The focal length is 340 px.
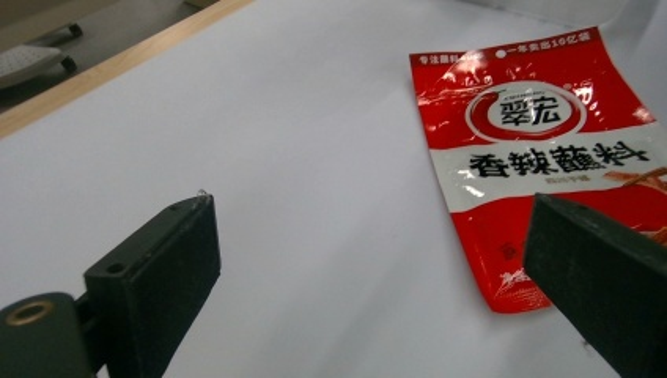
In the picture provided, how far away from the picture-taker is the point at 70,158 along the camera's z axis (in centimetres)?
28.6

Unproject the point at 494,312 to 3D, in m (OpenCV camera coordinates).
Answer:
(0.081, 0.062, 0.170)

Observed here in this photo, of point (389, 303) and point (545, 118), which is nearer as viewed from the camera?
point (389, 303)

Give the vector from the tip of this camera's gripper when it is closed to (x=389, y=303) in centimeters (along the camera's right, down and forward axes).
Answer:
(2.1, 5.6, 7.7)

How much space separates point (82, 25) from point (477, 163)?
226.4 cm

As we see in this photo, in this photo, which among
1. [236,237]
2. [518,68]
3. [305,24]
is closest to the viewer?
[236,237]

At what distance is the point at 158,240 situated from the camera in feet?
0.23

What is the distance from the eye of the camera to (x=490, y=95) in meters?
0.28

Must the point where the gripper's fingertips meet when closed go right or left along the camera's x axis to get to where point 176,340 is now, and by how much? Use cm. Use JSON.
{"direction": "left", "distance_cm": 4.3}

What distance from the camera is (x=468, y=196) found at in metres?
0.22

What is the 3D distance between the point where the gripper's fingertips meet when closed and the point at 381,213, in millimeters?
115

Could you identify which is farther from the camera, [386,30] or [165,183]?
[386,30]

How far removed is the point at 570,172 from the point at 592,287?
17.8cm

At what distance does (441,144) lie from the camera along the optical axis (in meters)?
0.26

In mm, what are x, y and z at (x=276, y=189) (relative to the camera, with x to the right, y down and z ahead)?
(-42, 1, 247)

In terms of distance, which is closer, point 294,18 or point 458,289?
point 458,289

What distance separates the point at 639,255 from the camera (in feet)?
0.21

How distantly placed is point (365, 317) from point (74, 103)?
347 mm

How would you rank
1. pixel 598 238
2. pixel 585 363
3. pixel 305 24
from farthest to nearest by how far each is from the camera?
1. pixel 305 24
2. pixel 585 363
3. pixel 598 238

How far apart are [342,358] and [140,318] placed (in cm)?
13.6

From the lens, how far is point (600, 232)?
0.07 metres

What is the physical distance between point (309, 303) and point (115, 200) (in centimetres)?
17.0

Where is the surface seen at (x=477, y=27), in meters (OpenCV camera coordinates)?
(0.150, -0.168, 0.354)

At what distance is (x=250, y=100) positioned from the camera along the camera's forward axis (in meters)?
0.31

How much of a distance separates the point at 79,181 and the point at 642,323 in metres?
0.33

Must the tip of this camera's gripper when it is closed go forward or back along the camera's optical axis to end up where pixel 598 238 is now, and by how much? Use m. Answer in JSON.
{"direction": "back", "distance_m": 0.043}

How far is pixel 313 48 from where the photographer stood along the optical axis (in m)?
0.36
